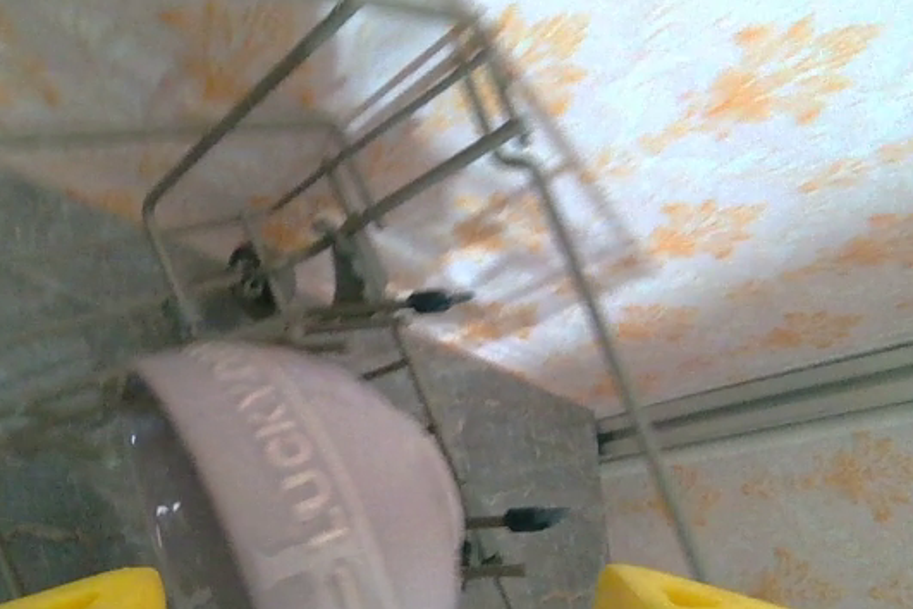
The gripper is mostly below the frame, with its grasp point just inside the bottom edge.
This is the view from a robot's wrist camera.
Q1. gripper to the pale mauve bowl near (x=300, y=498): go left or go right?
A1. Pretty sure it's left.

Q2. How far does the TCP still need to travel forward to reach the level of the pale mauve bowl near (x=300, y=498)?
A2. 35 mm more.

